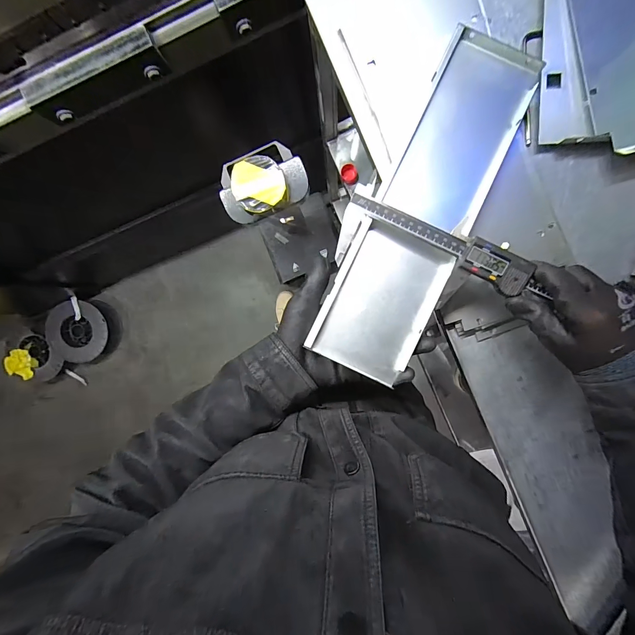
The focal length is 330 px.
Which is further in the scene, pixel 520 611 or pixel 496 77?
pixel 496 77

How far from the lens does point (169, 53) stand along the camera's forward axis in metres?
0.48

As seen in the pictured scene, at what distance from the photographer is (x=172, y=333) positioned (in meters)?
1.49

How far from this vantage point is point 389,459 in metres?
0.30

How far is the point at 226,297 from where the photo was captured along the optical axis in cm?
143.7

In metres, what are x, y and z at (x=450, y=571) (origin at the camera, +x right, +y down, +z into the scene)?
(0.088, 0.168, 0.217)

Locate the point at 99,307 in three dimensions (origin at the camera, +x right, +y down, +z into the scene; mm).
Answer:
(-942, -44, 1422)

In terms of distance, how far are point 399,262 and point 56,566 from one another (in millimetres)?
409

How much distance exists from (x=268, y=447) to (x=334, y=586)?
127mm

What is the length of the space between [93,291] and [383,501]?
160.2 cm

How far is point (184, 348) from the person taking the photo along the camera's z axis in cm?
149.8

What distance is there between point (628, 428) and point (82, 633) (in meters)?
0.43

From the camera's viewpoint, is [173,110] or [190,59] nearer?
[190,59]

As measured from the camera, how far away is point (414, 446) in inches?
13.60

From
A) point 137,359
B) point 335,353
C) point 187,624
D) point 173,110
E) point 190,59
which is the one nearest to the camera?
point 187,624

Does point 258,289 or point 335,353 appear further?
point 258,289

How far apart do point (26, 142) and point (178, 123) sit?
1.02m

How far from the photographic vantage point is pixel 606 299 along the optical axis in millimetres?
302

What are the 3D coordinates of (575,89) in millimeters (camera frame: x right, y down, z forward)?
(296, -261, 377)

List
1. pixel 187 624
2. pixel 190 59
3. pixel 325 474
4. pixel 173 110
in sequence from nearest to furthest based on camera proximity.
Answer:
1. pixel 187 624
2. pixel 325 474
3. pixel 190 59
4. pixel 173 110

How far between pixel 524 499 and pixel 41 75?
2.874ft

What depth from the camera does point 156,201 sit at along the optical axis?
1.46 m

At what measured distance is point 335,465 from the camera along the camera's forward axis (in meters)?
0.30
